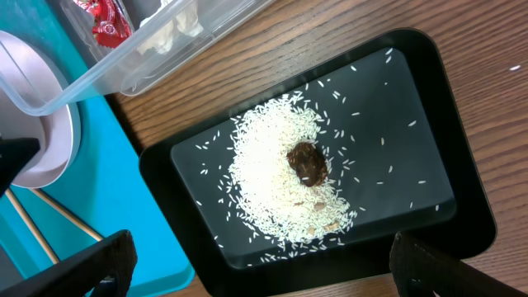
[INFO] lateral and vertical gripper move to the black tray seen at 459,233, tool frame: 171 millimeters right, 93 millimeters down
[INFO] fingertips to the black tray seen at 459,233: 223 millimeters
